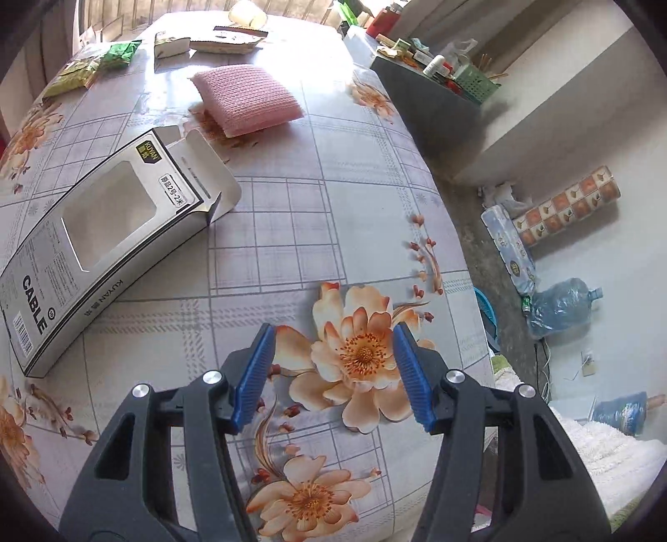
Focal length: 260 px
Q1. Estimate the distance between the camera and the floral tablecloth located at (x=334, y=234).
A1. It's roughly 209 millimeters from the lens.

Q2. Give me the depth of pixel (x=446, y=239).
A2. 265 millimeters or so.

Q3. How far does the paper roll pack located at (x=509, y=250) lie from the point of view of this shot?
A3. Close to 1147 millimeters.

